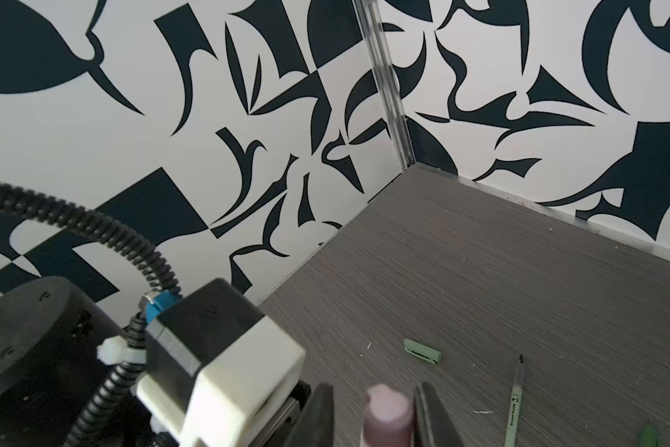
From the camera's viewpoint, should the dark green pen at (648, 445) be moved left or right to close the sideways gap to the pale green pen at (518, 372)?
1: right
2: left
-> 2
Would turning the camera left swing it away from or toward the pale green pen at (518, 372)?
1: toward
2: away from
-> 2
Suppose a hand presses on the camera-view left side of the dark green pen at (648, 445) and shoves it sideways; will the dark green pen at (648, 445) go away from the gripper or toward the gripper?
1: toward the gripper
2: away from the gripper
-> 2
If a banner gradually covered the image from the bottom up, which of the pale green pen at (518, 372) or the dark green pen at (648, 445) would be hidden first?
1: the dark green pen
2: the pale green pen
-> 1
